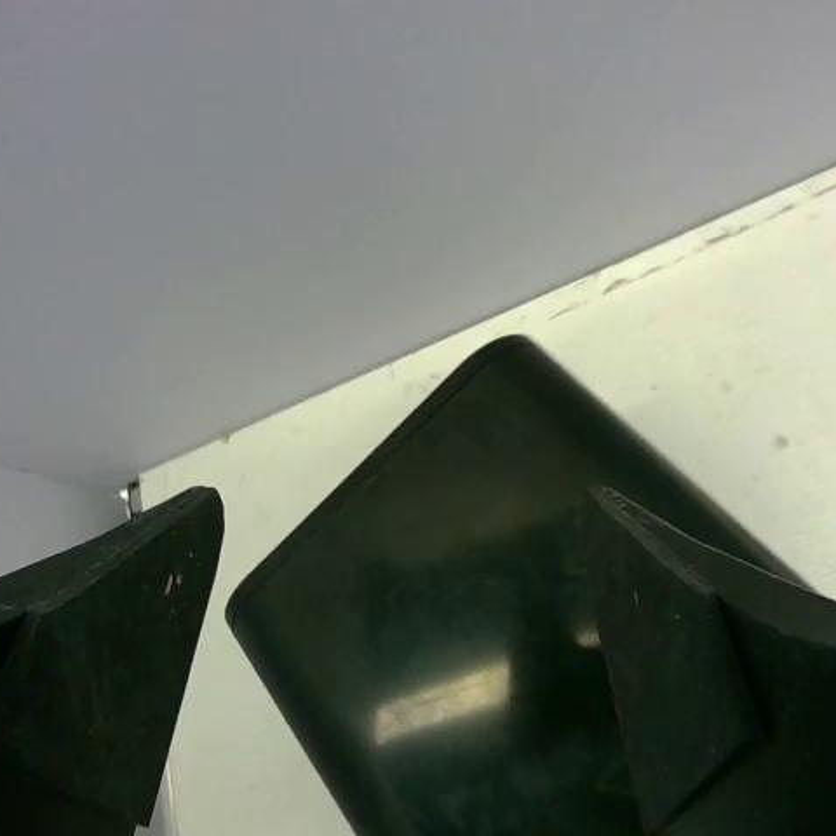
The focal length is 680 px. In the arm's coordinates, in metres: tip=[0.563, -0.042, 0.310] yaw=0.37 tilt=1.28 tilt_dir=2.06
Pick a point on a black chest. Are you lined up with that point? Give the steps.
Black chest: pixel (385, 697)
Where the gripper would land if lowered vertically: (525, 580)
Offset right in the picture ≈ -0.058 m
Offset up in the picture ≈ -0.041 m
Picture right, in the arm's axes = (cos(yaw), sin(yaw)) = (cos(0.37), sin(0.37)) = (0.932, 0.362)
Picture up, in the arm's axes = (-sin(yaw), cos(yaw)) = (-0.362, 0.932)
Move = offset right * picture right + offset up * picture up = -0.058 * (0.932, 0.362) + (-0.041) * (-0.362, 0.932) = (-0.039, -0.059) m
New position = tip + move = (0.563, -0.042) + (-0.039, -0.059) = (0.524, -0.101) m
Length of the move = sqrt((-0.039)^2 + (-0.059)^2) = 0.071 m
Lined up (within 0.02 m)? 0.071 >= 0.02, so no
